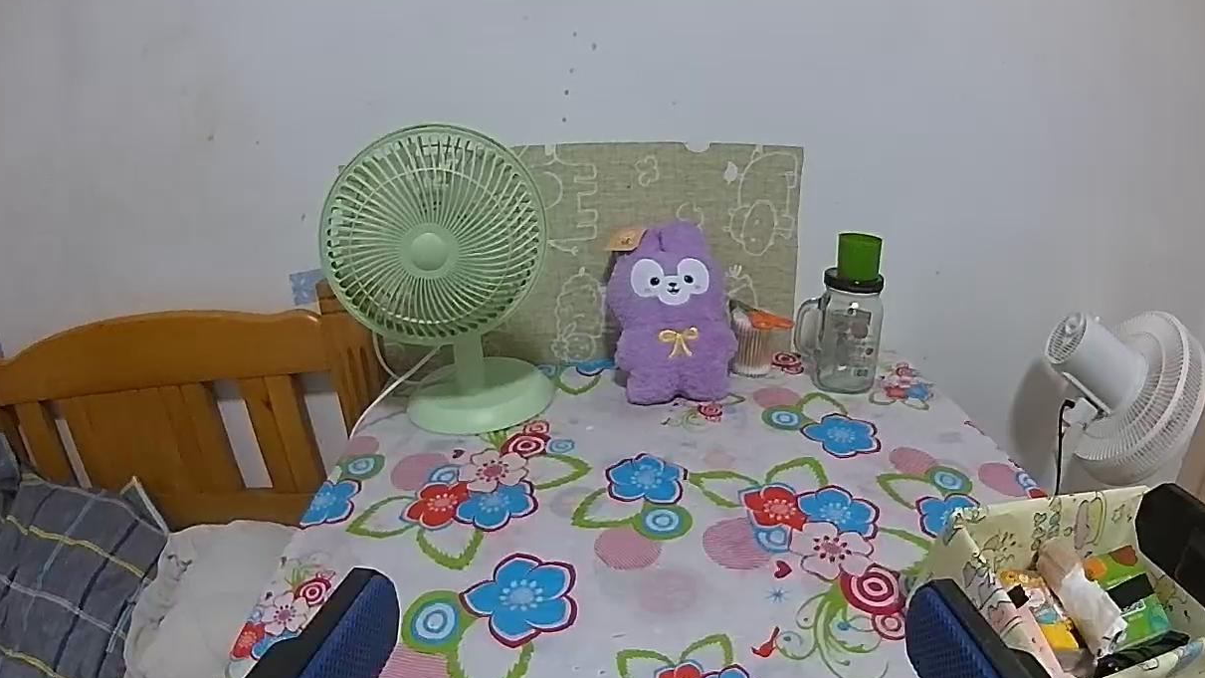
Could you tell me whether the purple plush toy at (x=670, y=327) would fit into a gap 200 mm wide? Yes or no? yes
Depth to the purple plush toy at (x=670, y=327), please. around 67.8 cm
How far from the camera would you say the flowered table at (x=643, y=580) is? around 43.8 cm
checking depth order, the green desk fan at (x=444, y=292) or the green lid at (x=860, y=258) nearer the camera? the green desk fan
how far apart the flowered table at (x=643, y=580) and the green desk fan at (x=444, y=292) around 30.8 cm
